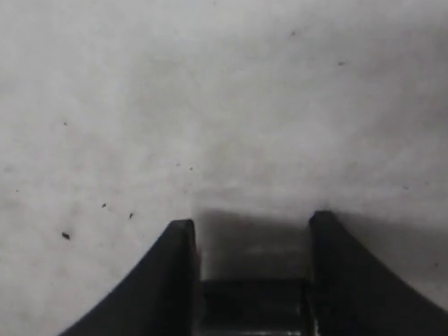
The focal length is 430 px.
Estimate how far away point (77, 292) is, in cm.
14.3
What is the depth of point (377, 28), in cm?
9.5
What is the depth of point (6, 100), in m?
0.132
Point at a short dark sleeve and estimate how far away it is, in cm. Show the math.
Pixel: (252, 310)
Edge pixels: (204, 314), (312, 314)
Apparent span = 312 - 204 = 108 px
Real span: about 2.8 cm
Depth = focal length * real span / apparent span = 430 * 2.8 / 108 = 11.1 cm
